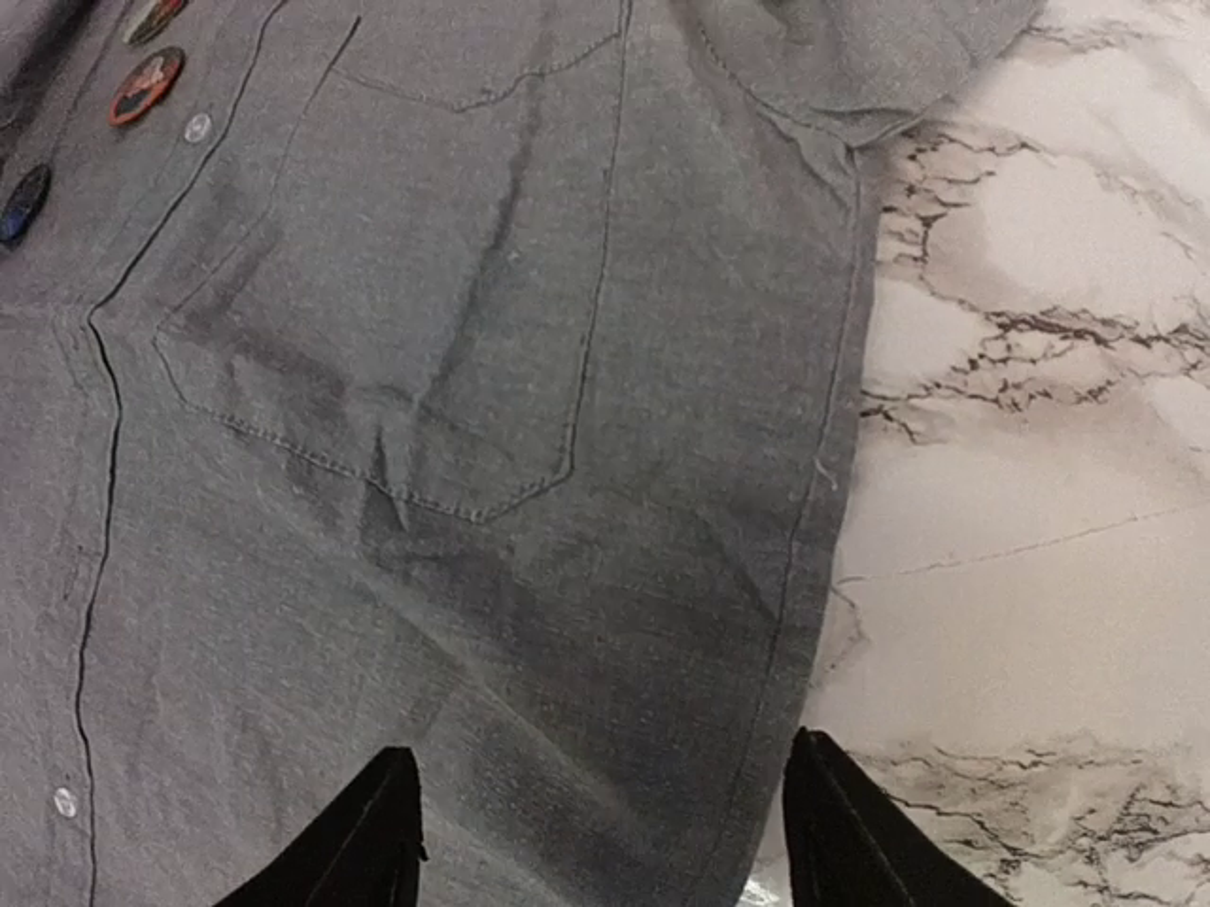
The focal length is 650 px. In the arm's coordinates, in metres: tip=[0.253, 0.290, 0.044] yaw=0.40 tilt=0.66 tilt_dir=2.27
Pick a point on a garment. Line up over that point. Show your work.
Garment: at (430, 350)
Where the gripper would land: (632, 726)
Error right in the picture ~ -0.045 m
Error up in the picture ~ 0.083 m
Picture right, in the arm's axes = (cos(yaw), sin(yaw)) = (cos(0.40), sin(0.40)) = (0.921, 0.389)
Picture up, in the arm's axes = (-sin(yaw), cos(yaw)) = (-0.389, 0.921)
Move = error right * picture right + error up * picture up = -0.045 * (0.921, 0.389) + 0.083 * (-0.389, 0.921) = (-0.074, 0.059) m
Goal = tip + move = (0.253, 0.290) + (-0.074, 0.059) = (0.179, 0.349) m
Distance to move = sqrt((-0.074)**2 + 0.059**2) = 0.095 m
Lined up before the move (within 0.02 m)? 0.095 >= 0.02, so no
